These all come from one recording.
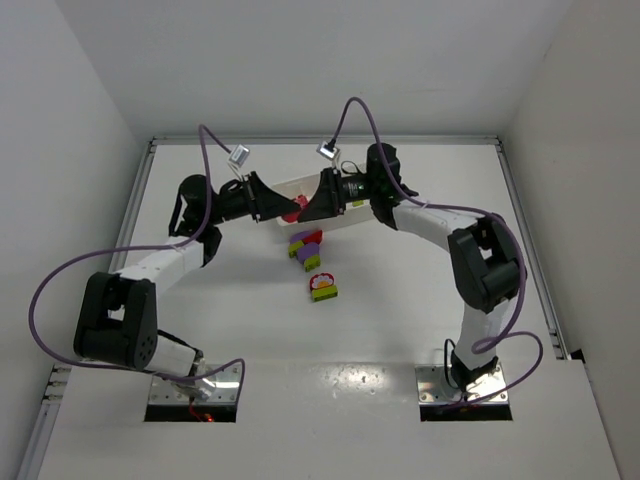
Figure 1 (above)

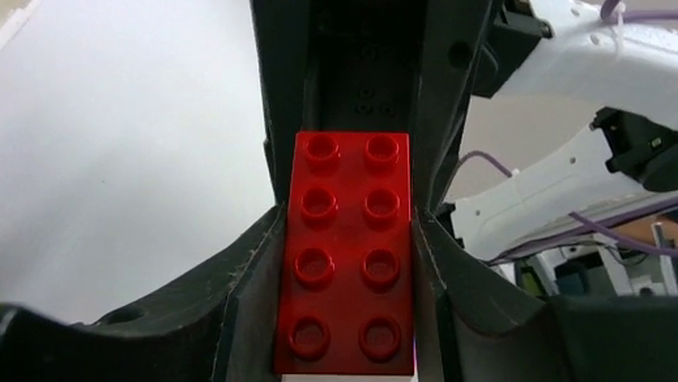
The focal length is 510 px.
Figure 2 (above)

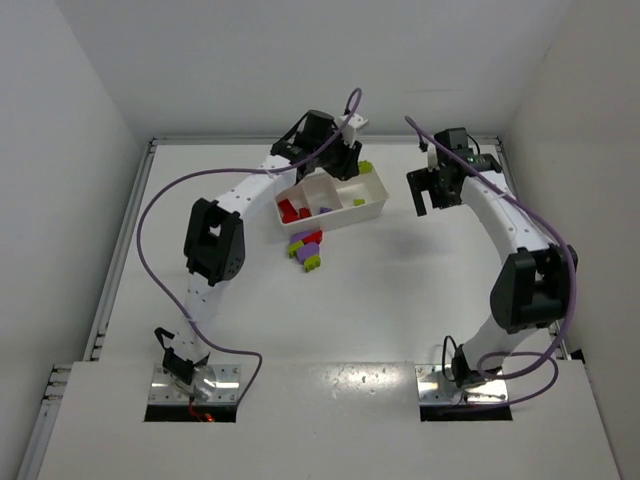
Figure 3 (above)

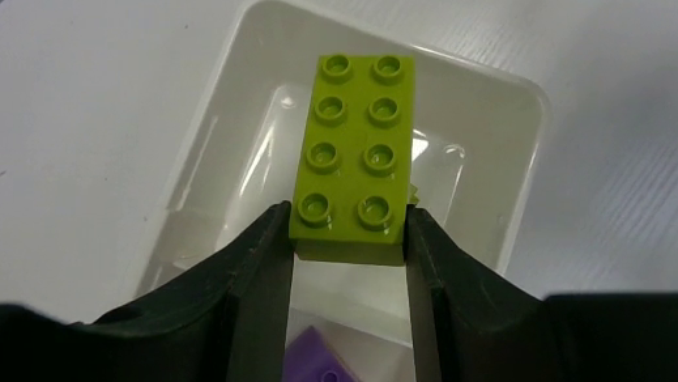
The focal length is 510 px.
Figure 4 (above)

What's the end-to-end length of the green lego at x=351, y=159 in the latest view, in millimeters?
63 mm
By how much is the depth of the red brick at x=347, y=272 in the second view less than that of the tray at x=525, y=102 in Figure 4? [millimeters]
105 mm
